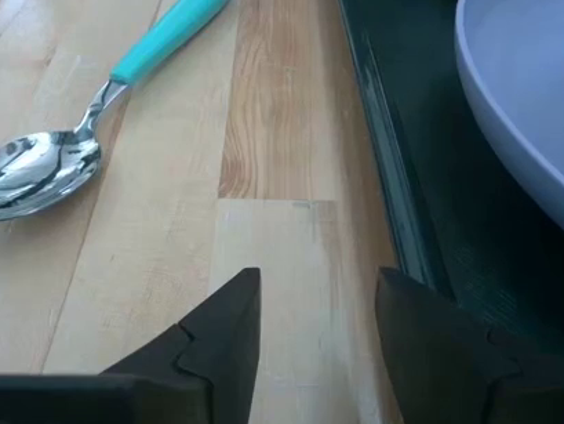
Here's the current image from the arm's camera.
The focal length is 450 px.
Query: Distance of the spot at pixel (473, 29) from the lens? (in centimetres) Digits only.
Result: 20.7
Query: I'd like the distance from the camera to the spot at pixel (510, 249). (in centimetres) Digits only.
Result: 15.4
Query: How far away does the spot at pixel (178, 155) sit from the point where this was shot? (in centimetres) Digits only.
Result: 17.9
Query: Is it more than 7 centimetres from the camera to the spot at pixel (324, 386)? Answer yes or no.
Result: yes
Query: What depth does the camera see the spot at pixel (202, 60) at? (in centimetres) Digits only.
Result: 21.9
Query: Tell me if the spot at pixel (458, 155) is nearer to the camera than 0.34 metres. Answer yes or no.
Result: yes
